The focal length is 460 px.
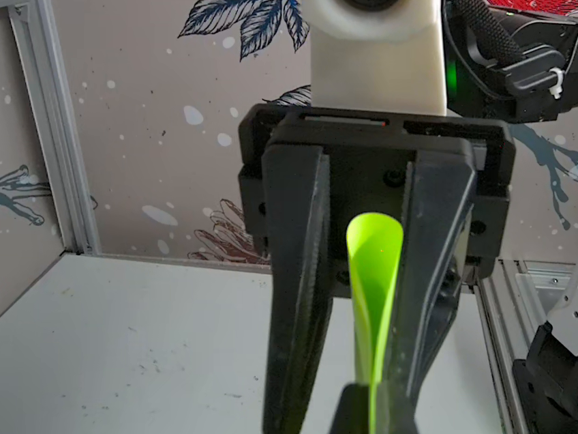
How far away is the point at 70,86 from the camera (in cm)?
80.8

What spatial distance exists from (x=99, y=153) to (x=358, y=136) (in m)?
0.793

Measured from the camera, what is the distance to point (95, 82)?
79.6 cm

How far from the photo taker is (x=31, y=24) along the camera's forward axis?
2.422 ft

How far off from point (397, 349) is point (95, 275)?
2.650ft

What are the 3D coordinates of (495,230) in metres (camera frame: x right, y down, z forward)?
(0.077, 0.005, 0.161)

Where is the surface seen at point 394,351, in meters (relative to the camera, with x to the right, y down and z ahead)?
(0.025, 0.029, 0.109)

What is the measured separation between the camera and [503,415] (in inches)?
22.75

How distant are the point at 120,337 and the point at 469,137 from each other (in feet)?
2.187

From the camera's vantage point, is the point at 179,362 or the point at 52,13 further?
the point at 52,13

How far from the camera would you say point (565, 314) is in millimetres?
465

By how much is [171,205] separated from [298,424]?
80.4 cm

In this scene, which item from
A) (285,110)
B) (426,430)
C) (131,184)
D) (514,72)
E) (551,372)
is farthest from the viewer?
(131,184)

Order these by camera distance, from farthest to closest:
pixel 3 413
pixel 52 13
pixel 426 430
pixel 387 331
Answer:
pixel 52 13 → pixel 3 413 → pixel 426 430 → pixel 387 331

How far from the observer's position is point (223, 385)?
0.652m

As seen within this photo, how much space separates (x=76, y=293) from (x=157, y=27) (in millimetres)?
403

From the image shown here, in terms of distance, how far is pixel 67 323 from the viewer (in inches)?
30.06

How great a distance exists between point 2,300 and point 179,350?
31.6cm

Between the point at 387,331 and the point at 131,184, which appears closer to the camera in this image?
the point at 387,331

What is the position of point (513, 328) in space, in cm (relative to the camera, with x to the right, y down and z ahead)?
(34.7, 16.1, 68.3)

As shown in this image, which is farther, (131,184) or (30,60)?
(131,184)

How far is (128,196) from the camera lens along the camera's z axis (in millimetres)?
900

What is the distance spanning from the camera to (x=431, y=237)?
125 mm
